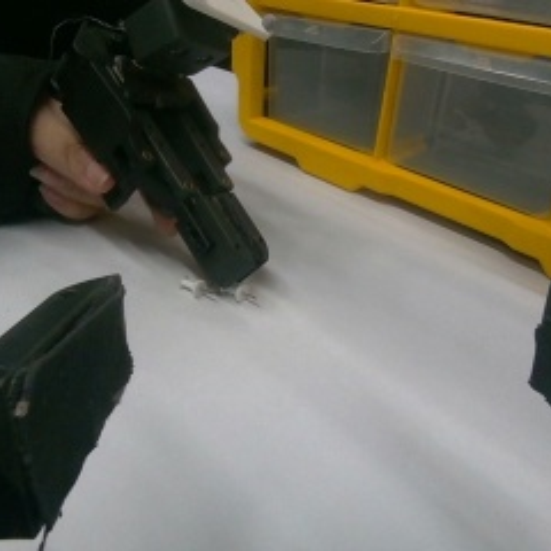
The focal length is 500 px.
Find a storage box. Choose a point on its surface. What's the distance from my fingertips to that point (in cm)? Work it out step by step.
Where the fingertips would meet: pixel (318, 304), depth ≈ 11.2 cm
Storage box: pixel (494, 109), depth ≈ 27.8 cm
Forward = object depth - fingertip depth = 27.8 - 11.2 = 16.6 cm
Right of the fingertips ≈ 11.2 cm
Down from the fingertips ≈ -9.9 cm
Distance = √(forward² + right² + down²) = √(16.6² + 11.2² + (-9.9)²) = 22.3 cm
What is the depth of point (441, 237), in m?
0.310
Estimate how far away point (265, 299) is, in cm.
24.9
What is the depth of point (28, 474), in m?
0.065
